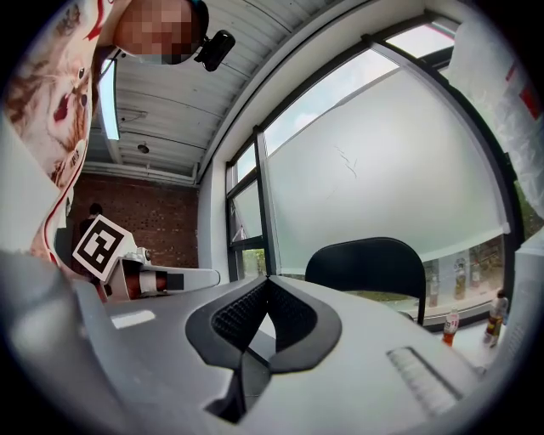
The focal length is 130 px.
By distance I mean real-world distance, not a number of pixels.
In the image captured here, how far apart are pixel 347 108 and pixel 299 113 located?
51.3 cm

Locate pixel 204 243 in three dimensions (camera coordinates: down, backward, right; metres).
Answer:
(0.470, -1.990, -1.116)

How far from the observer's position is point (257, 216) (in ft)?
4.926

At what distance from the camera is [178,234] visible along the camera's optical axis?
230.9cm

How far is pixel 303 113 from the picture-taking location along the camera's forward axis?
1043mm

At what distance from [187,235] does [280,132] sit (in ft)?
8.460

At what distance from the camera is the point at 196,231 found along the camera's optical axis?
257.4 centimetres

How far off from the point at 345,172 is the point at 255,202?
3.492 ft

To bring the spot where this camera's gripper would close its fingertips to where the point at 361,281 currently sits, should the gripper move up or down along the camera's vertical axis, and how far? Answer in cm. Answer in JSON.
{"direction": "down", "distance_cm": 16.2}

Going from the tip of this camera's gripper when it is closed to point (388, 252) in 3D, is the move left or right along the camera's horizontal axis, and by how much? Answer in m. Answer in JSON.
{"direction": "right", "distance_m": 0.349}

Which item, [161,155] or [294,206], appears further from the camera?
[161,155]

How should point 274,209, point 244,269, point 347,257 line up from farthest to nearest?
point 244,269 > point 274,209 > point 347,257

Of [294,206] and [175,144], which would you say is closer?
[294,206]

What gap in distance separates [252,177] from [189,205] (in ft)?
6.404

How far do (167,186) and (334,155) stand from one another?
3.140 meters

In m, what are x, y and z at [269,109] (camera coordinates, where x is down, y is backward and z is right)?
(-1.298, -1.312, -0.026)

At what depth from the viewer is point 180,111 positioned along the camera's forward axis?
4.327 ft

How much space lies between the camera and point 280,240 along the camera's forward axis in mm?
1171

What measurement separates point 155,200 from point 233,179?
176.4 centimetres

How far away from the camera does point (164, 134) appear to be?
62.01 inches

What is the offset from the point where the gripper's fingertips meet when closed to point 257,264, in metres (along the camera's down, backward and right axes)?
(0.544, -1.391, -0.153)

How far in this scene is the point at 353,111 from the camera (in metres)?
0.686

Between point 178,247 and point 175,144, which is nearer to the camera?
point 175,144

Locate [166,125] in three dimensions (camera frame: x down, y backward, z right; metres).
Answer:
(-1.412, -1.431, -1.643)

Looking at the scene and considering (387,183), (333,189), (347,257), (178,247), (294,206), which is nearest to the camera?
(347,257)

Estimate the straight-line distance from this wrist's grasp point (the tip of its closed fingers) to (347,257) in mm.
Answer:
401

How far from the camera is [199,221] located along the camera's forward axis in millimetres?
2451
